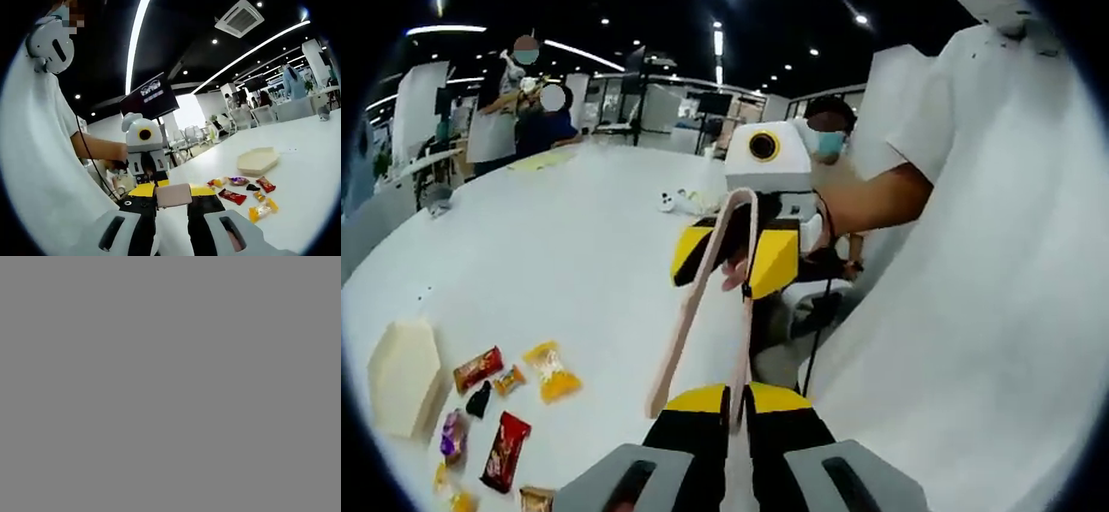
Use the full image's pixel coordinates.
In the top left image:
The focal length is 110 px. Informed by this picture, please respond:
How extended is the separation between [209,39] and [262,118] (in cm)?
235.5

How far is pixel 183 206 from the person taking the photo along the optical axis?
0.327 metres

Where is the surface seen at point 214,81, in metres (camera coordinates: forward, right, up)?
(5.113, 2.154, 2.619)

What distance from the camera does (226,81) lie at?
5.272 m

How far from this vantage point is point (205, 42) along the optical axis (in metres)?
2.224

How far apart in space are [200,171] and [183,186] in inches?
21.28

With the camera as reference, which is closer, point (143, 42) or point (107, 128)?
point (143, 42)

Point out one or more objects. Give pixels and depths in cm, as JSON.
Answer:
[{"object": "pale hexagonal container", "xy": [257, 160], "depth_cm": 38.8}]

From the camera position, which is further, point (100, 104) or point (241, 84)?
point (241, 84)

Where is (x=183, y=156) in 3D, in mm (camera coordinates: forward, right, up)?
(2404, 225, -541)

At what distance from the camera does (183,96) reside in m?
5.590

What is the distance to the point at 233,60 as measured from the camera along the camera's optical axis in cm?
314.8

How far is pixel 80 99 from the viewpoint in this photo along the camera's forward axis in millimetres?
2605

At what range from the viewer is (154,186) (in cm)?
9.9

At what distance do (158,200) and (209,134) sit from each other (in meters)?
4.647

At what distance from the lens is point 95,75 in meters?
2.108

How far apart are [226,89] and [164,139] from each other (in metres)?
6.031

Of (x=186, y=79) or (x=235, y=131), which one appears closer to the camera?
(x=235, y=131)
